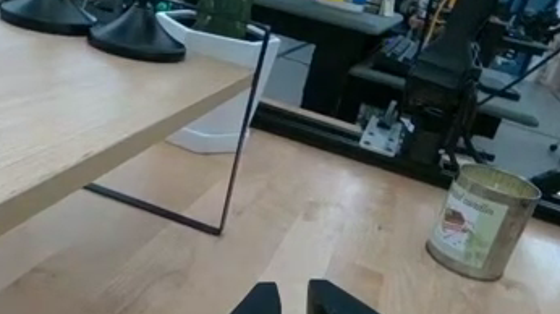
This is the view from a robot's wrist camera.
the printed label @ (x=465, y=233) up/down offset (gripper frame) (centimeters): down 13.1
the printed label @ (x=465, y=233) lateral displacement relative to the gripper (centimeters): right 19.6
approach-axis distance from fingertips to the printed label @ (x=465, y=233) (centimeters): 34.9
